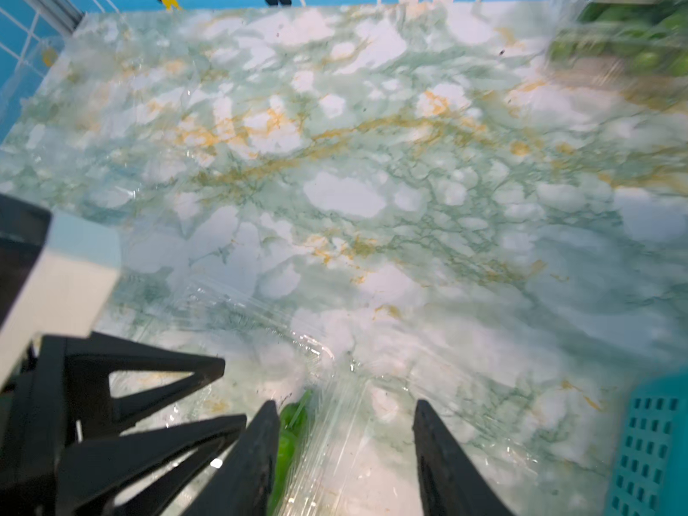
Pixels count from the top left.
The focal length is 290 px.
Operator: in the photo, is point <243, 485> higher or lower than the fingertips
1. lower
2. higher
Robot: 1
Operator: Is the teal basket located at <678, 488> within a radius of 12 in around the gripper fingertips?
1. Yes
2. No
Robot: 1
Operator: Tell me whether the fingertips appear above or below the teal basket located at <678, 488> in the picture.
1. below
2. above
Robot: 2
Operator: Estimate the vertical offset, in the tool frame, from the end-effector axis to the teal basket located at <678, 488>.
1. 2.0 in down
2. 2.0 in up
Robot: 1
